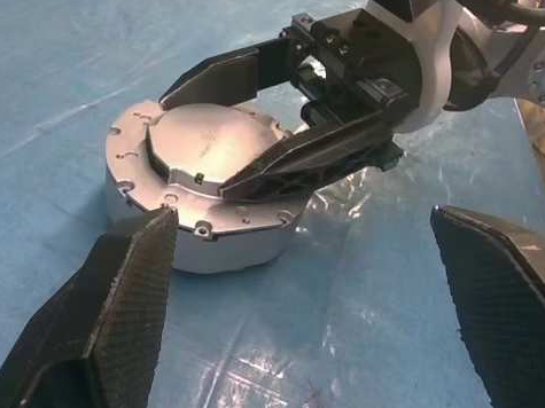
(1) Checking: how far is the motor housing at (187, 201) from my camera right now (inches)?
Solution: 6.9 inches
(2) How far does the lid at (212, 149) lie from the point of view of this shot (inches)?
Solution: 7.4 inches
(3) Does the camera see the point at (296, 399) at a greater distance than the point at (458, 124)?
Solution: No
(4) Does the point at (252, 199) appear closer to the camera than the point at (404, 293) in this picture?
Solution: Yes
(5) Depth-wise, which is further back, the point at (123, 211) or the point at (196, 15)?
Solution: The point at (196, 15)
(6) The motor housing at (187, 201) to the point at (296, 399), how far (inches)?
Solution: 3.3 inches
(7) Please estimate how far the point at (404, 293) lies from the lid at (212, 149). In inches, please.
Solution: 4.4 inches
